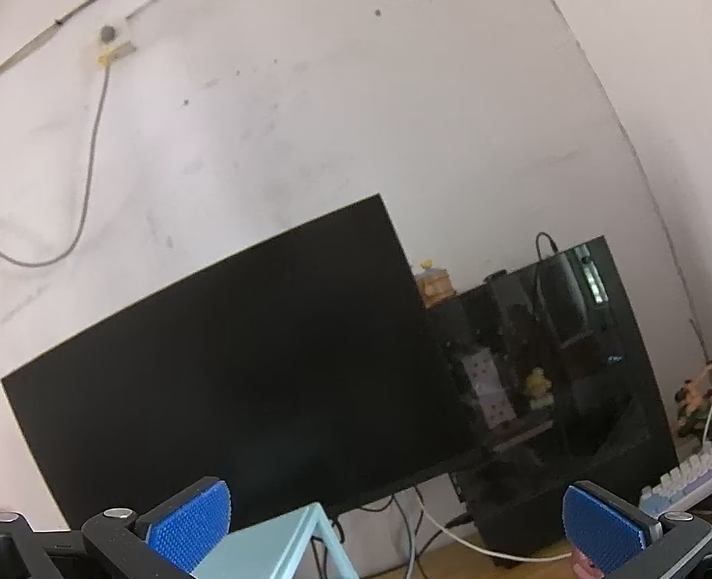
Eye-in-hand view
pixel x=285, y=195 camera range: 94.5 cm
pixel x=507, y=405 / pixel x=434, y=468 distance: 20.4 cm
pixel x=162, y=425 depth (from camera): 60.8 cm
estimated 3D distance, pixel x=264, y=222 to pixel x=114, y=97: 45.4 cm
